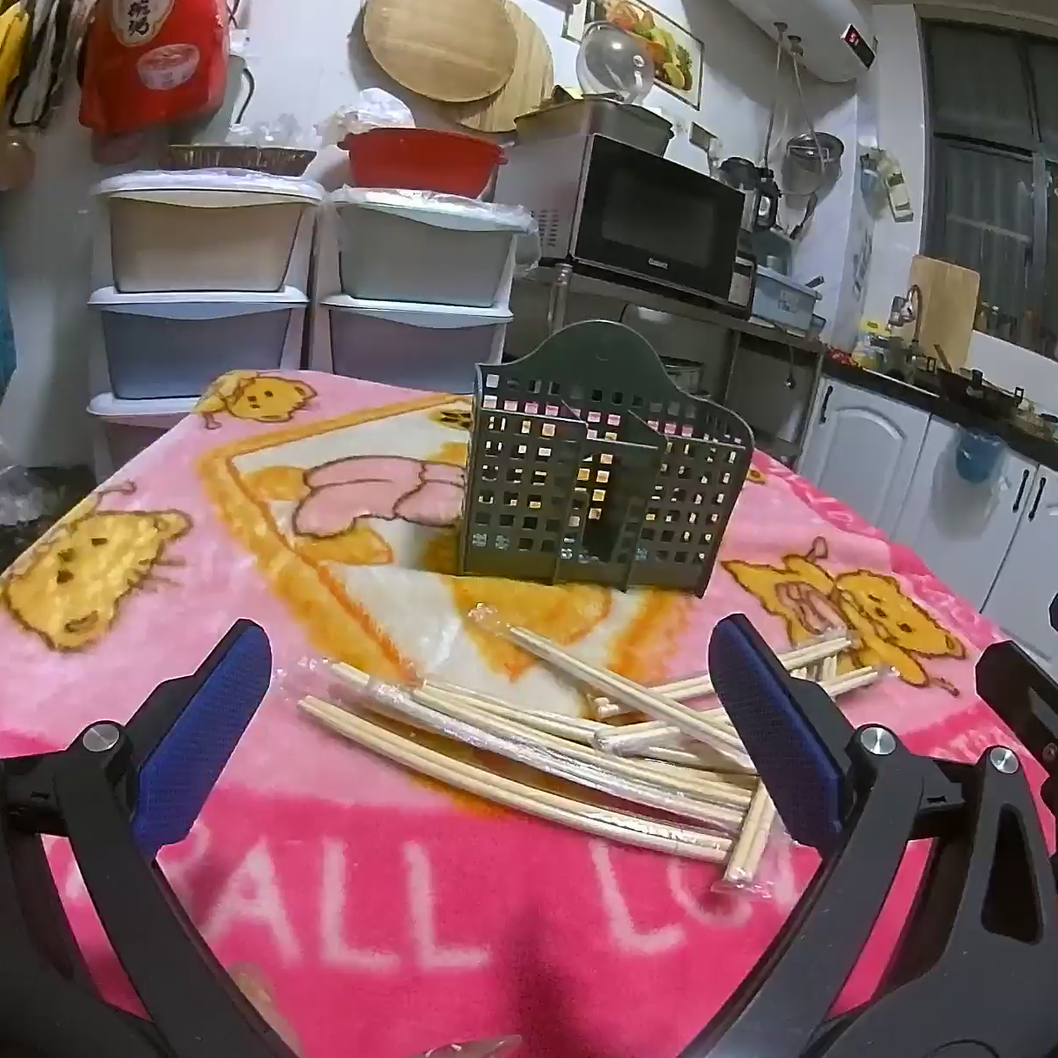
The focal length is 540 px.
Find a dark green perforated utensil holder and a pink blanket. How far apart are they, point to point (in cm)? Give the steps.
Dark green perforated utensil holder: pixel (600, 472), depth ≈ 32.7 cm
Pink blanket: pixel (406, 915), depth ≈ 12.9 cm
Difference in the image plane ≈ 17.5 cm
Depth difference = 32.7 - 12.9 = 19.8 cm
Straight-line distance = √(difference in the image plane² + depth difference²) = √(17.5² + 19.8²) = 26.4 cm
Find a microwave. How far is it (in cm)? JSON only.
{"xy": [614, 209], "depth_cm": 90.1}
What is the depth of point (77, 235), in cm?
72.6
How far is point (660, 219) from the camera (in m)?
0.932
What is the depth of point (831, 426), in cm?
152.0
